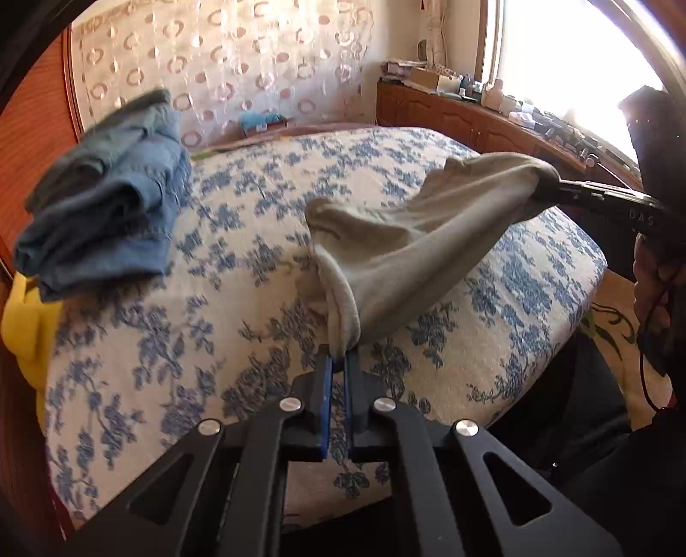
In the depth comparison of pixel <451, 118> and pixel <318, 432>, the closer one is pixel <318, 432>.
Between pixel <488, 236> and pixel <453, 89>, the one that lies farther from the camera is pixel <453, 89>.
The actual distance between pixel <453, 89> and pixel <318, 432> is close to 82 inches.
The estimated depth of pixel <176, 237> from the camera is 9 inches.
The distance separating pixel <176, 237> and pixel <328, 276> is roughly 8 inches.
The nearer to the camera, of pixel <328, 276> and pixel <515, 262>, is pixel <328, 276>.
